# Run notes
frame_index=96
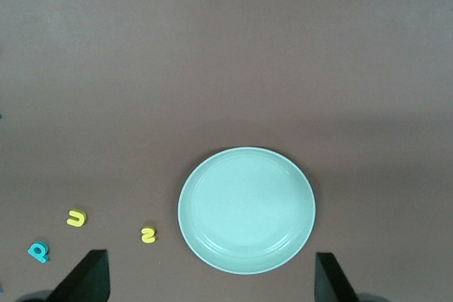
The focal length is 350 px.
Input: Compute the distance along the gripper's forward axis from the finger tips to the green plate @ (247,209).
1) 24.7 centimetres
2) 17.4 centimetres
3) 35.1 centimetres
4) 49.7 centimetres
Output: 3) 35.1 centimetres
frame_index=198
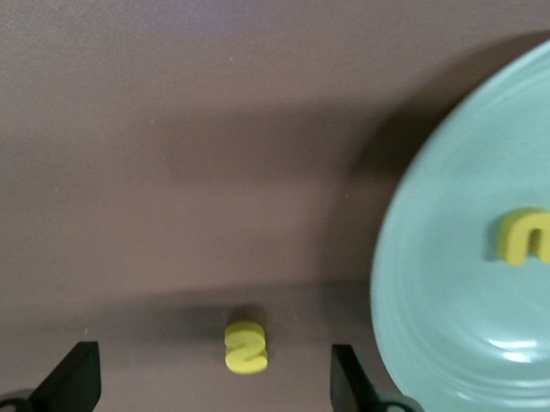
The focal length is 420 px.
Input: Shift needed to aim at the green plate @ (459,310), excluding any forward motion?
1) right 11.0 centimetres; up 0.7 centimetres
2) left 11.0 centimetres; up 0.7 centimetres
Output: 1) right 11.0 centimetres; up 0.7 centimetres
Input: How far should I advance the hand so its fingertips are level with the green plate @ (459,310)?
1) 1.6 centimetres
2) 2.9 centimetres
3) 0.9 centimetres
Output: 2) 2.9 centimetres
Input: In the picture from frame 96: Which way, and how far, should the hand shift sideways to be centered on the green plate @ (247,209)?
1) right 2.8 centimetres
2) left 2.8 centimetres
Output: 1) right 2.8 centimetres
